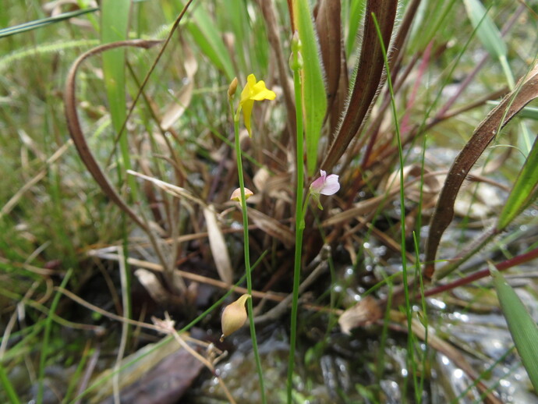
Find the distance between the dried brown grass blade near (x=79, y=133) and the yellow flower near (x=252, y=97).
About 5.5cm

Planning a pinch grasp on the brown dead leaf near (x=218, y=246): how wide is it?
About 0.4cm

What is the longest measurement of the brown dead leaf near (x=218, y=246)?
About 2.0cm

Say which is more distant from the camera: the dried brown grass blade near (x=79, y=133) or the yellow flower near (x=252, y=97).
The dried brown grass blade

